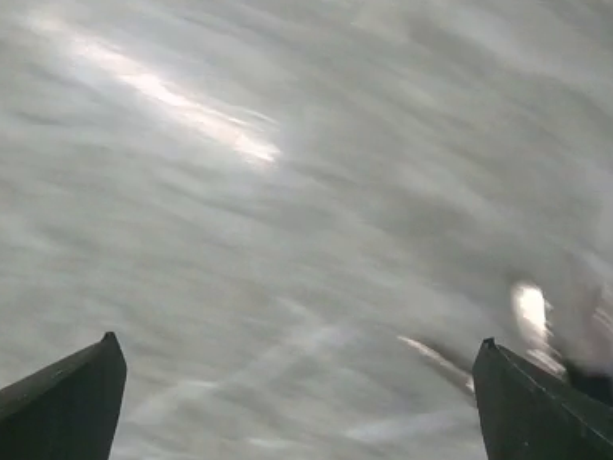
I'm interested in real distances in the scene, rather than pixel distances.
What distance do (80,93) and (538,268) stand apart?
0.18 meters

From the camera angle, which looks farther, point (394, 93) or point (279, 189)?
point (279, 189)

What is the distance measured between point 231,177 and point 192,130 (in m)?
0.02

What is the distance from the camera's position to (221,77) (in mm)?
232

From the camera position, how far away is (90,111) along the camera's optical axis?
253 millimetres

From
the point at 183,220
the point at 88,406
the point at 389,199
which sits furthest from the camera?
the point at 183,220

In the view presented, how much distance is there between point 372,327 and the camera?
0.778 ft

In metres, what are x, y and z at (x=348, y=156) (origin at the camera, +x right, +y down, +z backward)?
(0.015, -0.026, -0.224)

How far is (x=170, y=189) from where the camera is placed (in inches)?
9.85

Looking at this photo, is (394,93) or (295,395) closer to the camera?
(394,93)

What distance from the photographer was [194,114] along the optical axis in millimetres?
239

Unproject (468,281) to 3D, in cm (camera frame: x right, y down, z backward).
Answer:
(5.7, 1.8, -22.1)

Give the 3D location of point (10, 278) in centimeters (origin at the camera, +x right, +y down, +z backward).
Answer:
(-13.5, 2.2, -28.8)

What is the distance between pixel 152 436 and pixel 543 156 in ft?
0.68

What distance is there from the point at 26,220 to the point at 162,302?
0.235 ft

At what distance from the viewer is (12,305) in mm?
292

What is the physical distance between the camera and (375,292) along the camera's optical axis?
0.23 metres

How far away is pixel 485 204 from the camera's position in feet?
0.70

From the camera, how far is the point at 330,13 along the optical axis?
0.705 ft

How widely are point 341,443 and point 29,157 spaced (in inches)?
6.94

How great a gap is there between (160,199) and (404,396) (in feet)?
0.40

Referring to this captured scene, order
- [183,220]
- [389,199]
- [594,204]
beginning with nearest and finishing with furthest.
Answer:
[594,204], [389,199], [183,220]

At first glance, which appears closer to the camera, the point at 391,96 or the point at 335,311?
the point at 391,96
